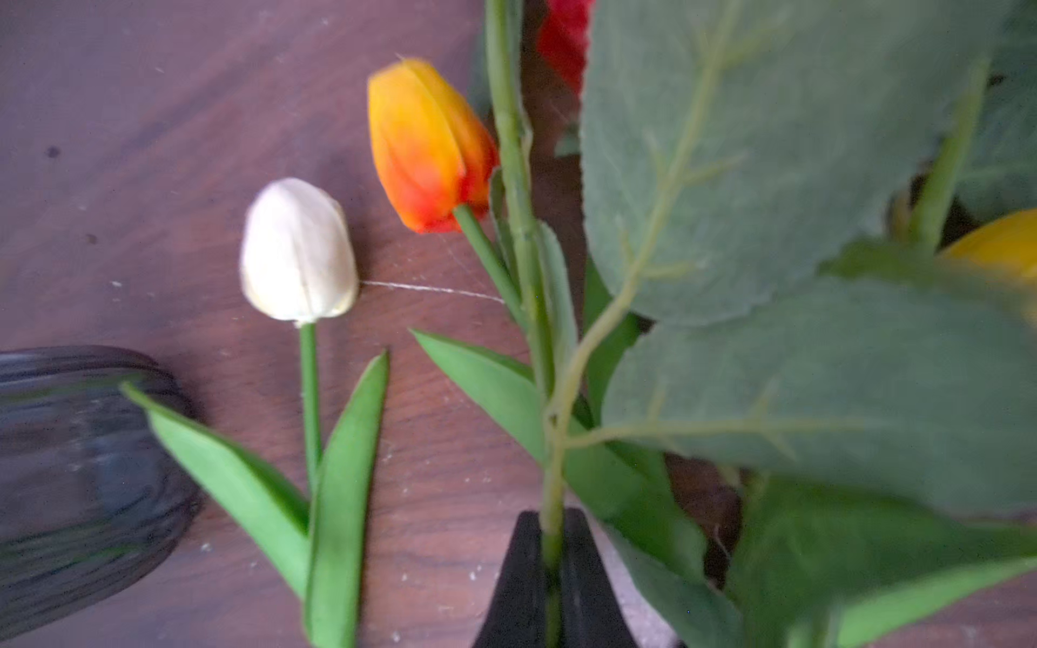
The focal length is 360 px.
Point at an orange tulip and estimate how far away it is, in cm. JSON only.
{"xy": [428, 147], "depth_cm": 10.2}
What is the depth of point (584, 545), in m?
0.070
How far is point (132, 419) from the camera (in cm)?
14.7
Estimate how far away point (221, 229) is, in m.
0.185
